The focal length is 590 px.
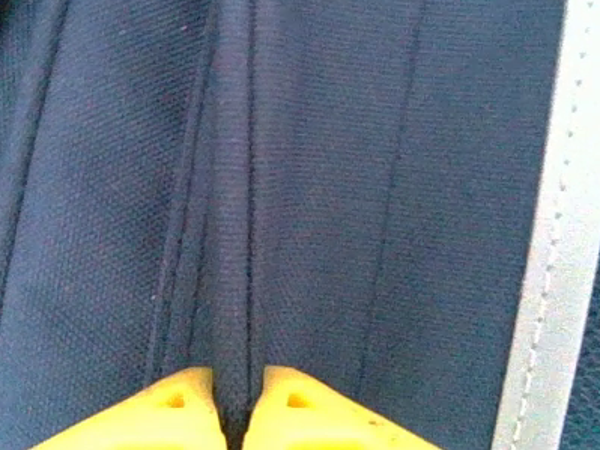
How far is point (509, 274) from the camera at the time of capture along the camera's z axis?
0.12 metres

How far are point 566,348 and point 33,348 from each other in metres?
0.10

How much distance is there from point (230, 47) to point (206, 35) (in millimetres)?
11

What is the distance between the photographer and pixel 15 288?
0.344 ft

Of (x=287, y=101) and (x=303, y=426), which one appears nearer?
(x=303, y=426)

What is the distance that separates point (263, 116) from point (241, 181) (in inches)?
0.62

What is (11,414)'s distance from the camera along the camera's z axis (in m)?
0.11

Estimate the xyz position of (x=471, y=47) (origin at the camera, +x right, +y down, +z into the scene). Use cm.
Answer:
(3.2, -3.4, 11.4)

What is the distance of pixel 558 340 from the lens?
11.5cm

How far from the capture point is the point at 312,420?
2.99 inches

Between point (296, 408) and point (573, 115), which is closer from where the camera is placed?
point (296, 408)

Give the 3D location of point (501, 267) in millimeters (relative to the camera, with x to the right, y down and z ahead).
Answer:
(37, 8, 115)

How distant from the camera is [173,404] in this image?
8.0cm

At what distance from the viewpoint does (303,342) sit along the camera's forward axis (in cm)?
11.4

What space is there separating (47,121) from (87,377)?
0.05 metres

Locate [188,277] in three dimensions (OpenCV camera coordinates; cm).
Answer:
(-2.0, 0.9, 10.7)

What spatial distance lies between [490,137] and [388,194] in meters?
0.02

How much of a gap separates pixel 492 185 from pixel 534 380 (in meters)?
0.04

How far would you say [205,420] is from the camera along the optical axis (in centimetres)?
7.5

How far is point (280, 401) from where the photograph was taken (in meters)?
0.08
